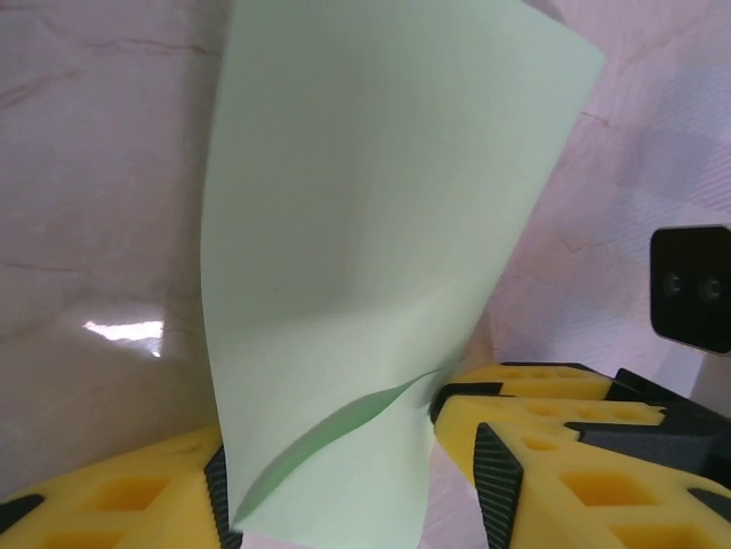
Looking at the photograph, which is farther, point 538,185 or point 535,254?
point 535,254

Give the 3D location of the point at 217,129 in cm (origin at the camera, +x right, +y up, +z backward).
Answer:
(-2.2, 2.3, -6.9)

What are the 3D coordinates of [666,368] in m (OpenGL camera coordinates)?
(0.391, -0.118, -0.564)

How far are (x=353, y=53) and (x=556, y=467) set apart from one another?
0.076m

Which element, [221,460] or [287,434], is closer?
[221,460]

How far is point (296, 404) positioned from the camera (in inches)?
4.03

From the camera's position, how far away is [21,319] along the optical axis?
6.1 centimetres

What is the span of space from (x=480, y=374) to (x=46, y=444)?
5.27 inches

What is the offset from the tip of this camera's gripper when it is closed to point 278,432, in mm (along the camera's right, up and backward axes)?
(-19, 0, -8)

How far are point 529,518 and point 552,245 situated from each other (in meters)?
0.127

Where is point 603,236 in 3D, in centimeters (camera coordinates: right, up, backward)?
(11.4, 1.9, -20.8)

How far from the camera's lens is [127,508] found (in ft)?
0.228

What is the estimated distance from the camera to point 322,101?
7.7 cm

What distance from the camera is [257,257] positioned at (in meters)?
0.082

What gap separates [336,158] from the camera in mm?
84

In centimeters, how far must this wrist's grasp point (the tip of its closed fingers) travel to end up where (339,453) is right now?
3.1

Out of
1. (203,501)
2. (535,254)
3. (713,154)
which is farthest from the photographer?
(713,154)

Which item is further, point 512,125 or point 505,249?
point 505,249

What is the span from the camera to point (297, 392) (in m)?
0.102

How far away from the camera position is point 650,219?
0.817 ft

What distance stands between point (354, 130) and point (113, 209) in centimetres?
4.4

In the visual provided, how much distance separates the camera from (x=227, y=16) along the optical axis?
2.49 inches

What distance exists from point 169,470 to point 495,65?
105mm

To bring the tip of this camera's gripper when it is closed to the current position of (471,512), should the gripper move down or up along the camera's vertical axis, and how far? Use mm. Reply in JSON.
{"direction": "down", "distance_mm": 96}

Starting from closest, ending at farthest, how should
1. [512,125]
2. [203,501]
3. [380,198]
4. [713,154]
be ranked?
[203,501] < [380,198] < [512,125] < [713,154]

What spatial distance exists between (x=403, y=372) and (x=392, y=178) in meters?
0.059

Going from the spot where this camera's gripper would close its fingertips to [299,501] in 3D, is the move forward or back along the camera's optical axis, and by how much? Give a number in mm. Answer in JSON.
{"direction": "forward", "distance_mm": 22}
